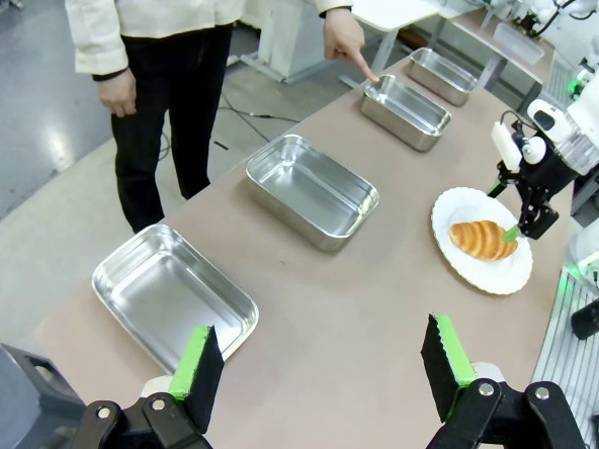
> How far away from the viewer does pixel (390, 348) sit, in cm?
~46.6 centimeters
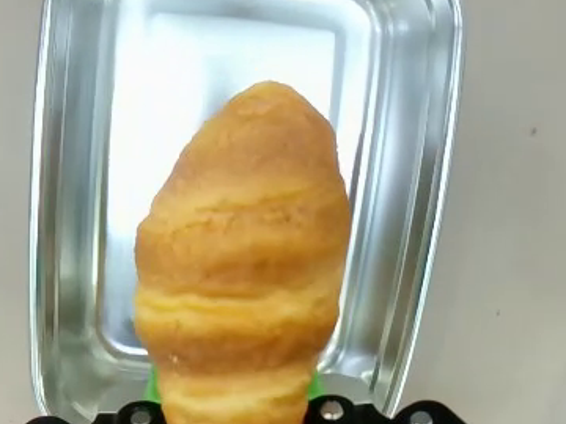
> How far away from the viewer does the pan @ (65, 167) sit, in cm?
~17.1 centimeters
